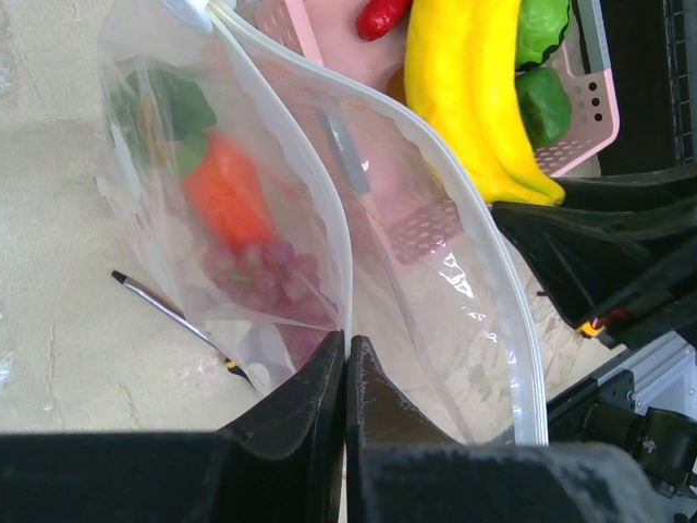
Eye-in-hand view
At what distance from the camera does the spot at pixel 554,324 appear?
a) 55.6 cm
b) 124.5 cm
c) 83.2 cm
a

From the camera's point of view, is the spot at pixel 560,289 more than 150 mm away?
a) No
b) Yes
b

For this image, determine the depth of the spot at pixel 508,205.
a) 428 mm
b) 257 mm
b

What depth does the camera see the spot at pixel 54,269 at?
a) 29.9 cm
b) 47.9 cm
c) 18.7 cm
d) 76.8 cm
a

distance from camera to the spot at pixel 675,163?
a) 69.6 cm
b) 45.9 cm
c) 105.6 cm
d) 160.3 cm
b

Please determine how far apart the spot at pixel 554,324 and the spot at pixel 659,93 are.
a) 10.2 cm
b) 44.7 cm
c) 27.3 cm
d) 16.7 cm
c

